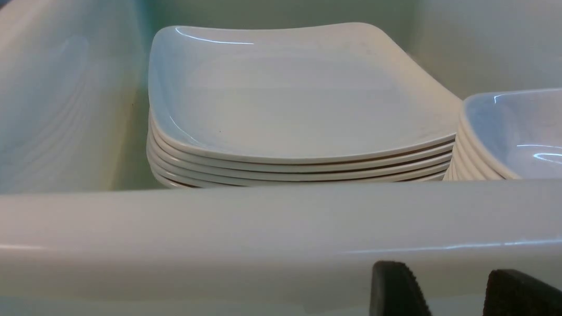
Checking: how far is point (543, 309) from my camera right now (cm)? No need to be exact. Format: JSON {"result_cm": 9}
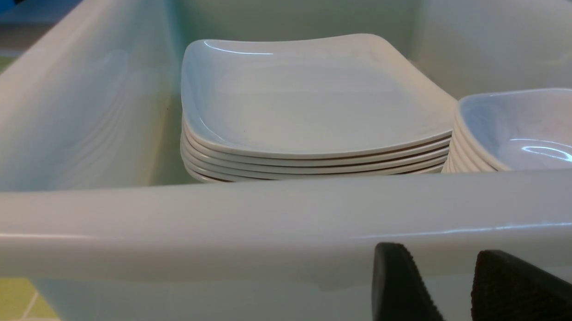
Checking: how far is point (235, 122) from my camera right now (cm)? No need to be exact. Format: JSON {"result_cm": 35}
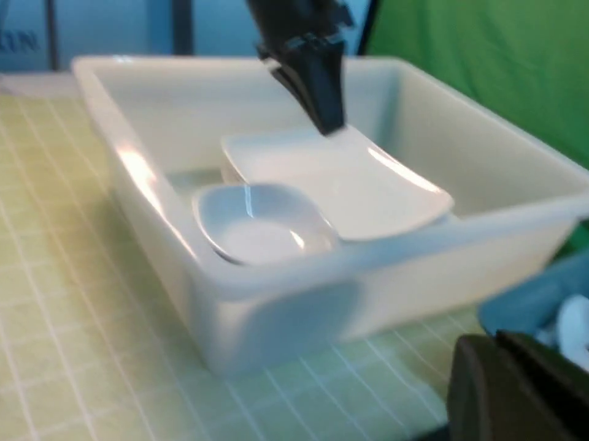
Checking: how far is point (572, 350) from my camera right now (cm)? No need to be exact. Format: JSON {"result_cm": 51}
